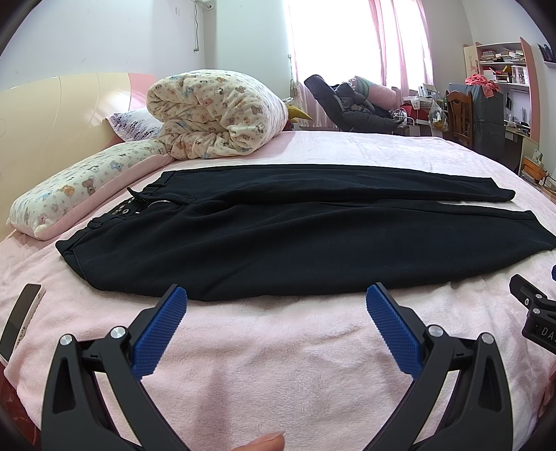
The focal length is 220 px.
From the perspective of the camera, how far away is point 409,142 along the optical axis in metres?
0.916

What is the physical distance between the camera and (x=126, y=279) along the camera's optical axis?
0.587ft

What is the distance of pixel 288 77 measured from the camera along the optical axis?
2019 mm

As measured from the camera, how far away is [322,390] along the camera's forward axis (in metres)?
0.097

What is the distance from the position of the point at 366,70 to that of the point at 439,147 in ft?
5.197

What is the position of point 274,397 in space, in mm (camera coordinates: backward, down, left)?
(-96, 98, 2)

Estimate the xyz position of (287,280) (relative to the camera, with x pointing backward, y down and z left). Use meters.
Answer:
(-0.180, 0.047, -0.008)

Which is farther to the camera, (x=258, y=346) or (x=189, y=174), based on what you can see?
(x=189, y=174)

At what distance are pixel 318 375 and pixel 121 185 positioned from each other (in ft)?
2.122

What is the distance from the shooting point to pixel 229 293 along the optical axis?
0.176 m

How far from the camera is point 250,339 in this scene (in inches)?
5.29

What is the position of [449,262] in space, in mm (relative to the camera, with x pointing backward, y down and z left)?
(-167, 38, -172)

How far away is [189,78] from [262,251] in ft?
2.483

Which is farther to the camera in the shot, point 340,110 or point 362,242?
point 340,110

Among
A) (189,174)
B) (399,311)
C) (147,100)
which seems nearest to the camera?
(399,311)

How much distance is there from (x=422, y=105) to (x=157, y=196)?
92.50 inches

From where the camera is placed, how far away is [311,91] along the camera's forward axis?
1.592 metres

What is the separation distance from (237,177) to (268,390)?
0.413 meters

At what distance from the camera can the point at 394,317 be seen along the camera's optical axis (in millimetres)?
78

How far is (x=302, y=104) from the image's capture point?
2.116 meters

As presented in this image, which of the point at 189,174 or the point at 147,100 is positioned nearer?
the point at 189,174

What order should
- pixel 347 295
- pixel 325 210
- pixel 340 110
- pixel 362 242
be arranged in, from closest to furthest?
pixel 347 295 < pixel 362 242 < pixel 325 210 < pixel 340 110

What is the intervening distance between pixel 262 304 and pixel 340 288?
65mm
